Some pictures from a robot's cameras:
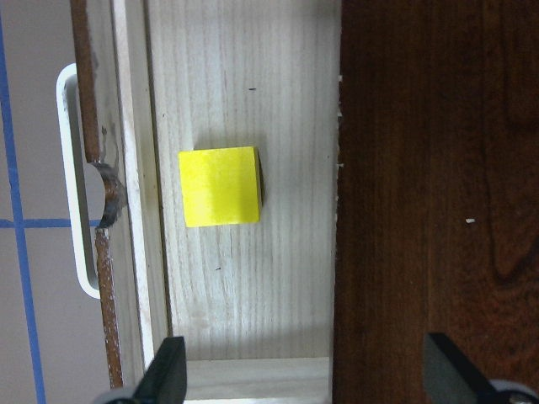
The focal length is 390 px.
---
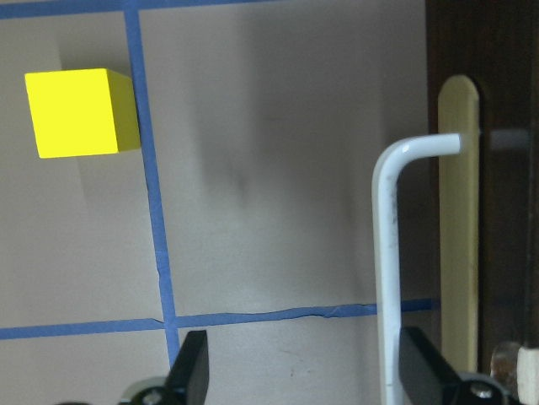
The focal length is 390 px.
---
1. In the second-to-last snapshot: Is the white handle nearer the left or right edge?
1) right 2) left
2
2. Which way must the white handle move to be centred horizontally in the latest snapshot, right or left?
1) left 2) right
1
